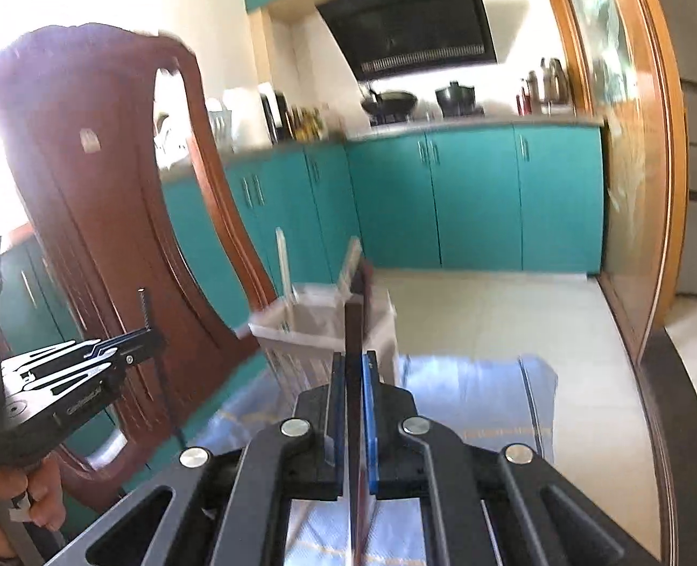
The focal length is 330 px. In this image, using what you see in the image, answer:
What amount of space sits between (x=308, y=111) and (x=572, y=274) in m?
1.881

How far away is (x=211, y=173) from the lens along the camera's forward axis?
1.408ft

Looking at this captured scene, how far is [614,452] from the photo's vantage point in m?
0.573

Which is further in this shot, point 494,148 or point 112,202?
point 494,148

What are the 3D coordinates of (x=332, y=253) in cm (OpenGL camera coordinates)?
(-7.5, 13.5, -152.8)

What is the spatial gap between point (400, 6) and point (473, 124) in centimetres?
82.4

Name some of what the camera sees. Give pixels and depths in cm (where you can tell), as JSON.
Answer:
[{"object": "dark brown chopstick", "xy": [352, 328]}, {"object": "carved wooden chair", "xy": [107, 199], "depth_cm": 29.8}, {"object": "basket", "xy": [307, 349], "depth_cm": 30.0}]

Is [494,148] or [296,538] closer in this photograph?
[296,538]

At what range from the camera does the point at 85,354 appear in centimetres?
17.3

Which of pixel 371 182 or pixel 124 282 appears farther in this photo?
pixel 371 182

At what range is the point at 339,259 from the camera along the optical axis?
1.587 metres

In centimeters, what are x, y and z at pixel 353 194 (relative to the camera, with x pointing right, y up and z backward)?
(2.4, 46.0, -168.7)

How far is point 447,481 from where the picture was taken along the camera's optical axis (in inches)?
2.40

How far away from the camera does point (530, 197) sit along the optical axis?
51.64 inches

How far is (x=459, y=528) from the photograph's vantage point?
48mm

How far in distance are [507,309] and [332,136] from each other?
113.6 cm

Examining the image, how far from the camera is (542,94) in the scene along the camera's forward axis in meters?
1.332

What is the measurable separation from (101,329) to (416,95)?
1.987 m
